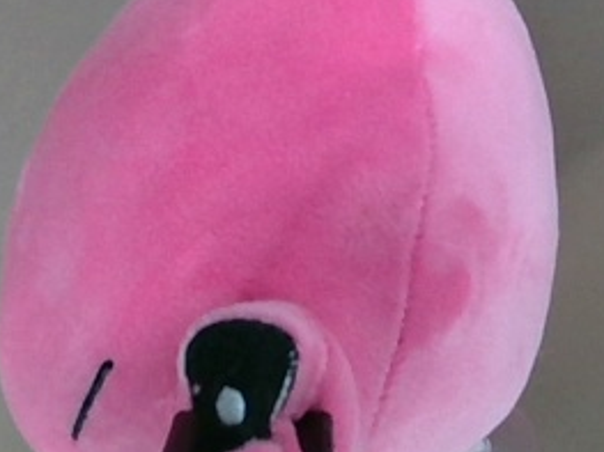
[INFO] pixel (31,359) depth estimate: 18.0 centimetres
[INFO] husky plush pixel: No husky plush in view
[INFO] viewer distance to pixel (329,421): 15.9 centimetres
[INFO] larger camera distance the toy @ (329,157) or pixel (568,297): Pixel (568,297)
